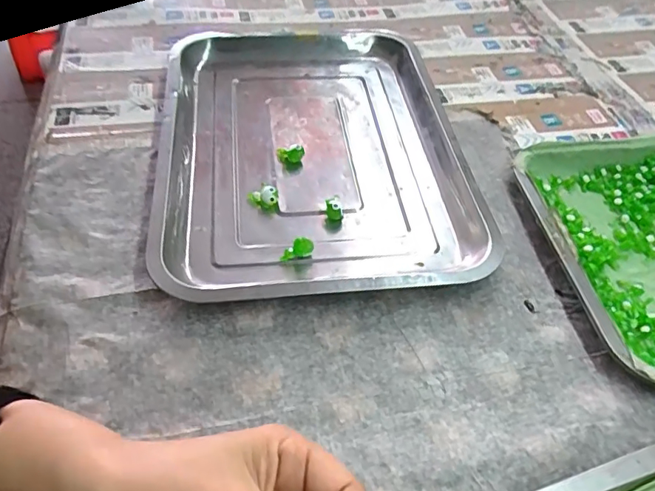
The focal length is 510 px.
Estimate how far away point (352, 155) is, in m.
0.464
